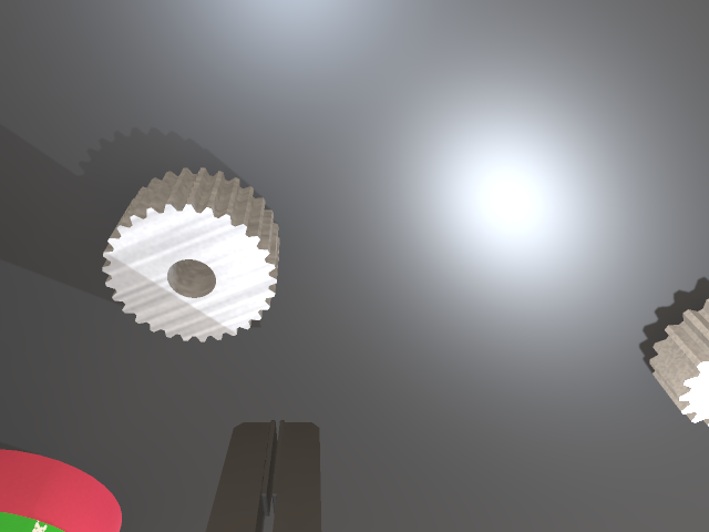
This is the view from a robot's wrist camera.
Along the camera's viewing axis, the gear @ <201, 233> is 80 millimeters out.
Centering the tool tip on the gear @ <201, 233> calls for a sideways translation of 10 millimeters to the left.
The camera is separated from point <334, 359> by 116 millimeters.
